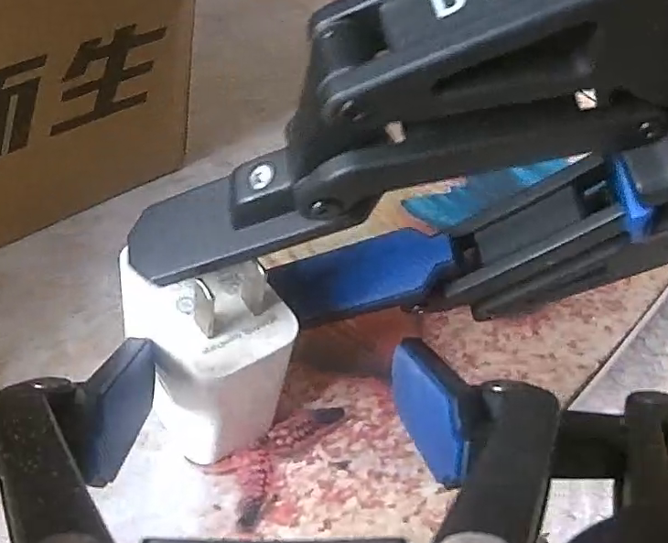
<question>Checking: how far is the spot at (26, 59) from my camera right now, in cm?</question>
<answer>16.1 cm</answer>
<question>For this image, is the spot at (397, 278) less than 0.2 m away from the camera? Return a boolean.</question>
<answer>True</answer>
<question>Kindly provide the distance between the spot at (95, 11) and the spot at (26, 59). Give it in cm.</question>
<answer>2.3 cm</answer>
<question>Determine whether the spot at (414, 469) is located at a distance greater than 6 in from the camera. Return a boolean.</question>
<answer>True</answer>
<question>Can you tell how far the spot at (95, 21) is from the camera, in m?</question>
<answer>0.169 m</answer>
